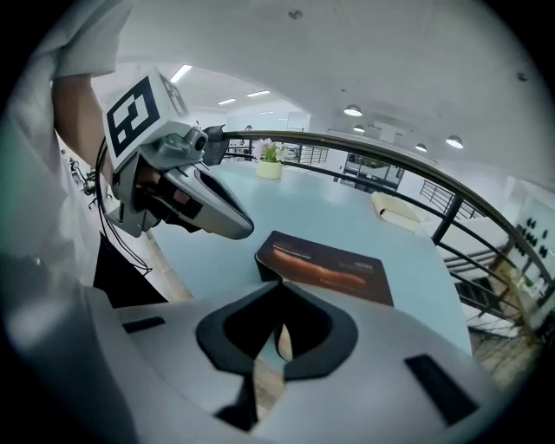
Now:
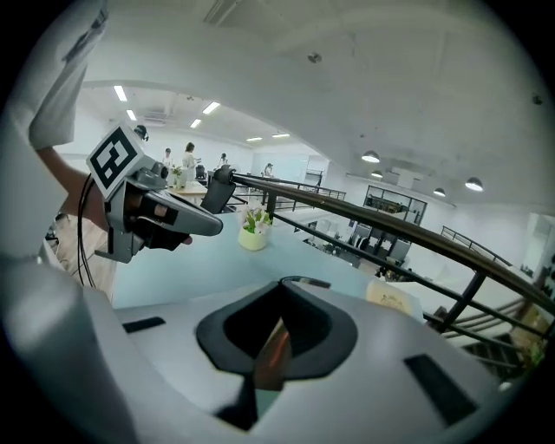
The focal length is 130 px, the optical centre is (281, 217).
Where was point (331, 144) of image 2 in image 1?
[312, 99]
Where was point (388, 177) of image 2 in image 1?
[370, 131]
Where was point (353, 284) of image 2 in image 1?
[361, 196]
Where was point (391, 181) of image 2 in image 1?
[373, 136]
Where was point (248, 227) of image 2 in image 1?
[266, 158]
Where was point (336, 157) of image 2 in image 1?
[318, 112]
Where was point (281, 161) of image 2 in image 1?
[259, 122]
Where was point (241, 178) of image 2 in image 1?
[233, 132]
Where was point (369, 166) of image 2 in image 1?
[352, 120]
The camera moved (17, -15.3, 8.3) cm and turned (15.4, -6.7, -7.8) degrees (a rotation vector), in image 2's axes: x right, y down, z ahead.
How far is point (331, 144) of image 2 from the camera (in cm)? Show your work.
Match in image 1: (312, 99)
Lens distortion: too large to triangulate
Depth ≈ 410.0 cm
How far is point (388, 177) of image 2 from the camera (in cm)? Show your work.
Match in image 1: (370, 131)
Lens distortion: too large to triangulate
Depth ≈ 510.7 cm
